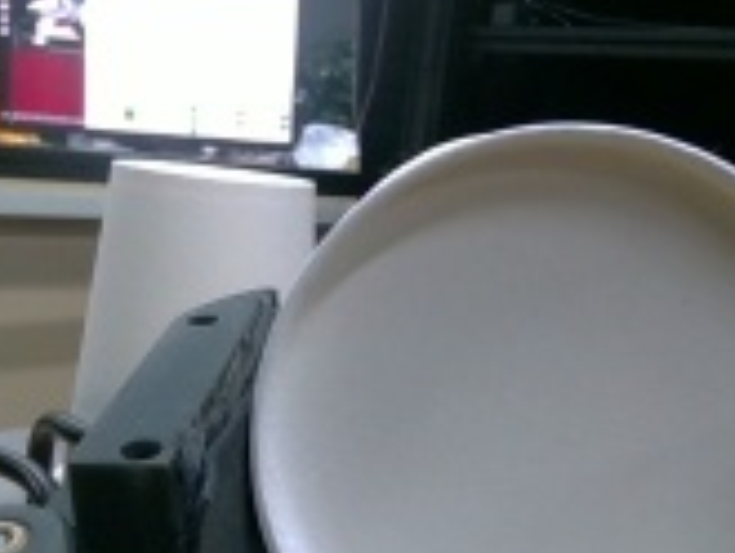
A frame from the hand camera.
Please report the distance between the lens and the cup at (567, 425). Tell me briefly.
Looking through the camera, the cup at (567, 425) is about 9.2 centimetres away.
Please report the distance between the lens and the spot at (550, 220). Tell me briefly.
Looking through the camera, the spot at (550, 220) is about 9.5 centimetres away.
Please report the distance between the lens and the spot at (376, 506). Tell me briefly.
Looking through the camera, the spot at (376, 506) is about 9.2 centimetres away.
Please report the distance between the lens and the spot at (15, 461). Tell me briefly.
Looking through the camera, the spot at (15, 461) is about 22.9 centimetres away.
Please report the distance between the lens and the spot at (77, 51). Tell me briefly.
Looking through the camera, the spot at (77, 51) is about 192.0 centimetres away.
